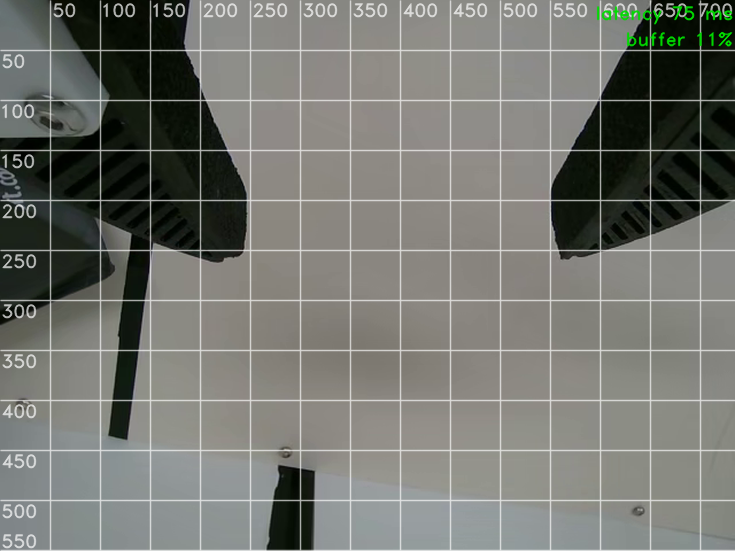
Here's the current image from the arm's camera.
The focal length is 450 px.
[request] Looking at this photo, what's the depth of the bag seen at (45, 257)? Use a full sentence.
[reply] The bag seen at (45, 257) is at a depth of 33.8 cm.
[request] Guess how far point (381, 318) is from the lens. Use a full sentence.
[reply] In this image, the depth of point (381, 318) is roughly 43.3 cm.
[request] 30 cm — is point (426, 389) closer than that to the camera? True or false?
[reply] False
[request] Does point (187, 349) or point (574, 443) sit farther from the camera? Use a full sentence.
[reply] As for point (187, 349) and point (574, 443), the farther away is point (574, 443).
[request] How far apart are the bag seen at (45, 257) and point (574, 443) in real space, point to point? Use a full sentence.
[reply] The distance of the bag seen at (45, 257) from point (574, 443) is about 54.4 cm.
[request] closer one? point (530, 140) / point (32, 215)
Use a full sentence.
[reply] Out of point (530, 140) and point (32, 215), closest to the camera is point (32, 215).
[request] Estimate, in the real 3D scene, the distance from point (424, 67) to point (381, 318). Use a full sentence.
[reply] The straight-line distance between point (424, 67) and point (381, 318) is 22.3 cm.
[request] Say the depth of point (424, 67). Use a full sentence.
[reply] In camera coordinates, point (424, 67) has a depth of 36.0 cm.
